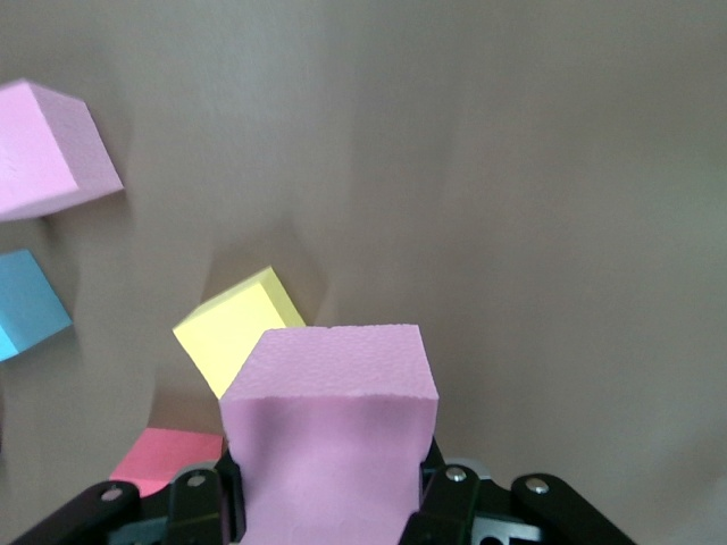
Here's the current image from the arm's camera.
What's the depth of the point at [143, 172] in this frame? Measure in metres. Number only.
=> 0.304
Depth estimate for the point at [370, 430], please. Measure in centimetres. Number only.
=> 12.3
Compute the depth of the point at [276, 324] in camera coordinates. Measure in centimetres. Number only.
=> 27.2
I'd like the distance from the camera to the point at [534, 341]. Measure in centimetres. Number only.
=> 35.5
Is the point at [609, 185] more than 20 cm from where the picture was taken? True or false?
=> True.
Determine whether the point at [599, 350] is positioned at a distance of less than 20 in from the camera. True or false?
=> True.
